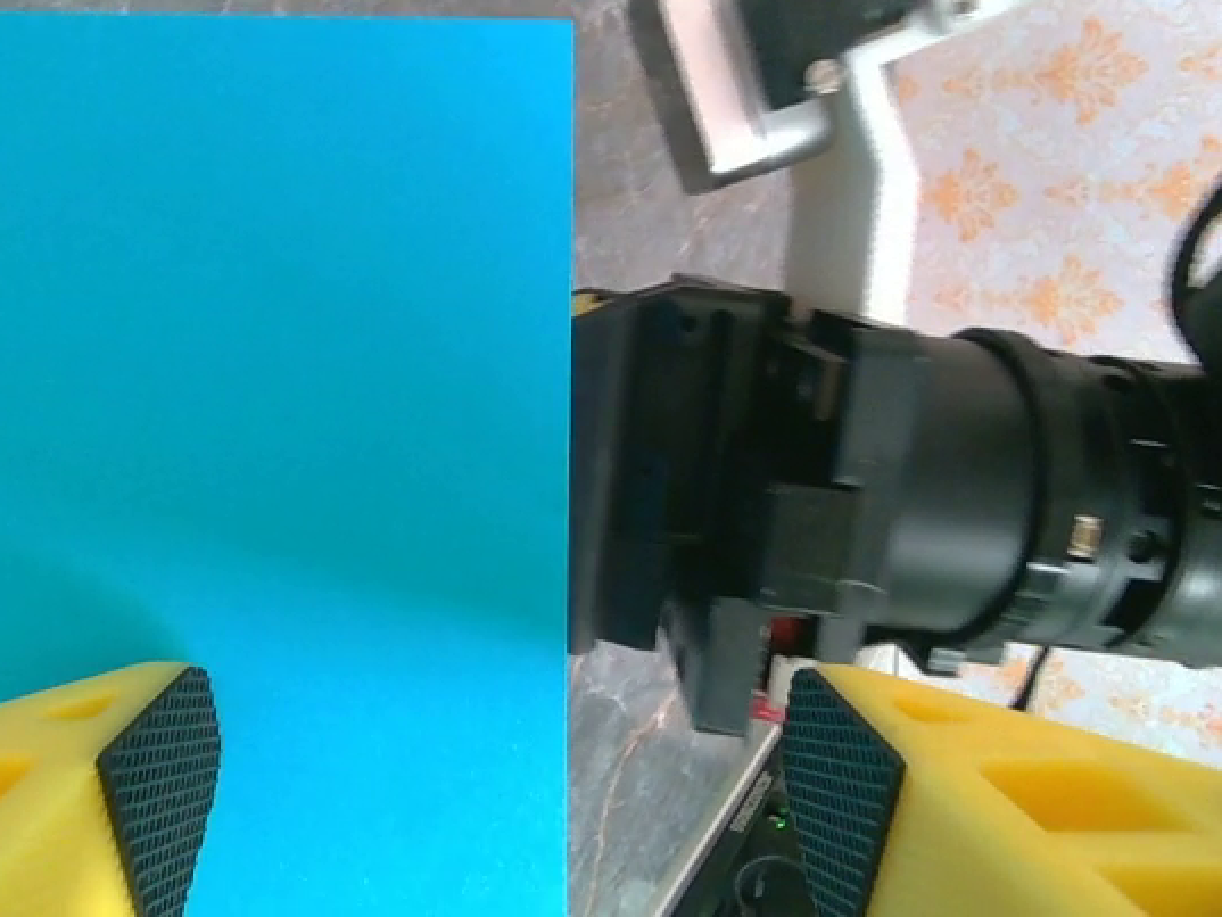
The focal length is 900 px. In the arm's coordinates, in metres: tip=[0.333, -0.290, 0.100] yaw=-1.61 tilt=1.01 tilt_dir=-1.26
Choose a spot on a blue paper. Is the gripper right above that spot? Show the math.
Blue paper: pixel (171, 315)
Going straight down, the gripper lands at: (451, 688)
Offset right in the image ≈ -0.020 m
Offset up in the image ≈ 0.041 m
Image right, in the arm's axes = (cos(yaw), sin(yaw)) = (cos(-1.61), sin(-1.61)) = (-0.039, -0.999)
Image up, in the arm's axes = (-sin(yaw), cos(yaw)) = (0.999, -0.039)
Move = offset right × image right + offset up × image up = -0.020 × (-0.039, -0.999) + 0.041 × (0.999, -0.039) = (0.042, 0.018) m
Goal = tip + move = (0.333, -0.290) + (0.042, 0.018) = (0.375, -0.272) m
Distance to move = √(0.042² + 0.018²) = 0.046 m
Lined up (within 0.02 m)? 0.046 ≥ 0.02, so no
